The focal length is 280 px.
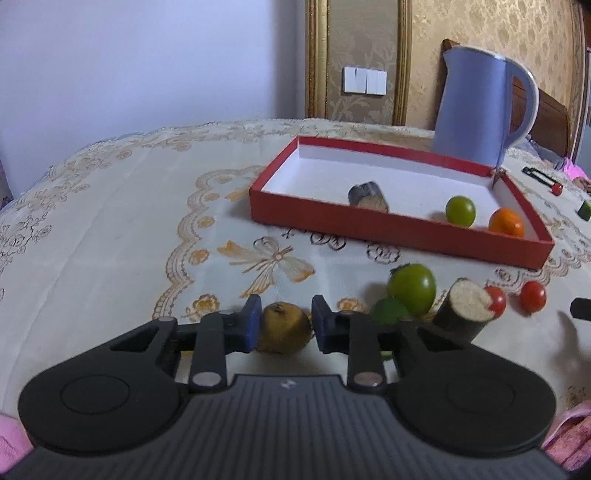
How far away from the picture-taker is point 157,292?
183 mm

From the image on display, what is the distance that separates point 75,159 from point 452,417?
69.3 cm

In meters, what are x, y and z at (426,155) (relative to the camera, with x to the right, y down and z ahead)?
(0.196, -0.111, 0.345)

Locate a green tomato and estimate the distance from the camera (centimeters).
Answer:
[414,288], 15.6 centimeters

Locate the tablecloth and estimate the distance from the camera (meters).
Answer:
(111, 229), 0.249 meters

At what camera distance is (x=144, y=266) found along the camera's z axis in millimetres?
206

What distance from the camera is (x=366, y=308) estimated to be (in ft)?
0.577

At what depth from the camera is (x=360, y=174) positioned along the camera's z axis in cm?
34.7

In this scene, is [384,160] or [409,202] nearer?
[409,202]

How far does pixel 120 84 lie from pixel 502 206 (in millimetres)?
1023

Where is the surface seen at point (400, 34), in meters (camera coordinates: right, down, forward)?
(0.404, -0.717, 0.736)

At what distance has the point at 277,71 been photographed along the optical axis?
0.812 metres

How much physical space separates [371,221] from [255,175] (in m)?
0.180

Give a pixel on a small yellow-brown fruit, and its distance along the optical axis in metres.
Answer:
[283,328], 0.136 metres

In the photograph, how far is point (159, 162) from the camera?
0.400 meters

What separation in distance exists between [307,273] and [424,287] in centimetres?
8.6

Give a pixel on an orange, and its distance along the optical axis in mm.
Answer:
[506,222], 211 mm

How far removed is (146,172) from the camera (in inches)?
14.52

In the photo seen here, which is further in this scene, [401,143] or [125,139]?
[125,139]

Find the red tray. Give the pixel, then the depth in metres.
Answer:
[399, 229], 0.216 metres

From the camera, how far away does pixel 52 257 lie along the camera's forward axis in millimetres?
207

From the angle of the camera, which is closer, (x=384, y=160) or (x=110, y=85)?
(x=384, y=160)
